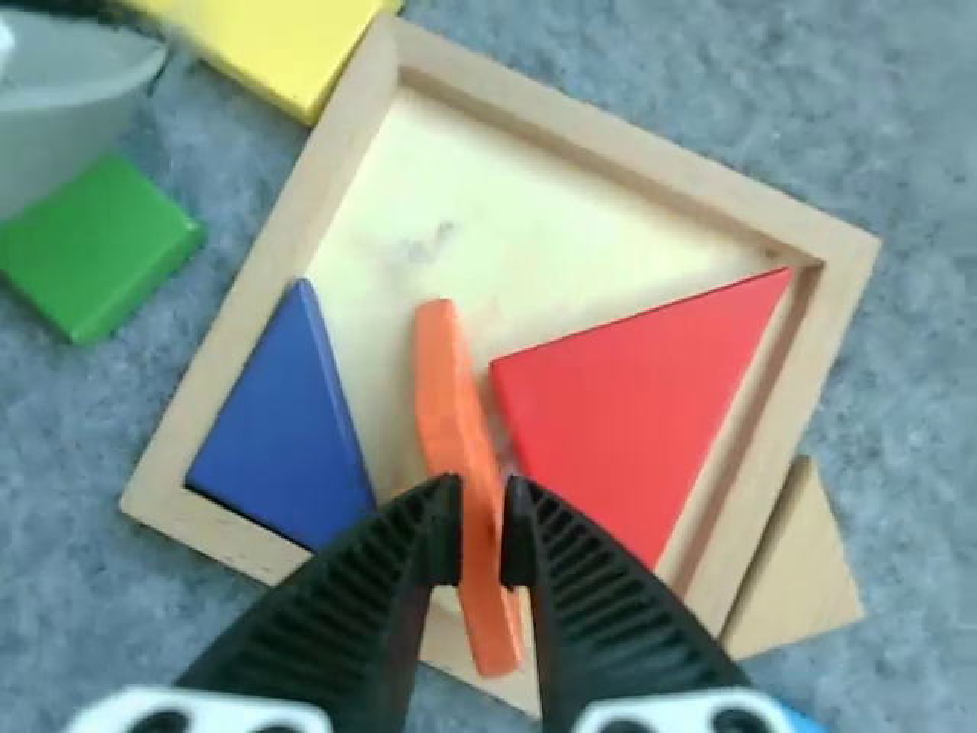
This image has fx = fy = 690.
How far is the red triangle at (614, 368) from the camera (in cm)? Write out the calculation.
Actual size ~ 3.9 cm
Endpoints: (553, 340), (724, 421)
Size in pixels = sqrt((724 - 553)**2 + (421 - 340)**2) = 189 px
Distance from the camera = focal length * actual size / size in pixels = 690 * 3.9 / 189 = 14.2 cm
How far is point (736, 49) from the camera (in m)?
0.162
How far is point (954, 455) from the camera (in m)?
0.152
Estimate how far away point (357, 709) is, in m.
0.076
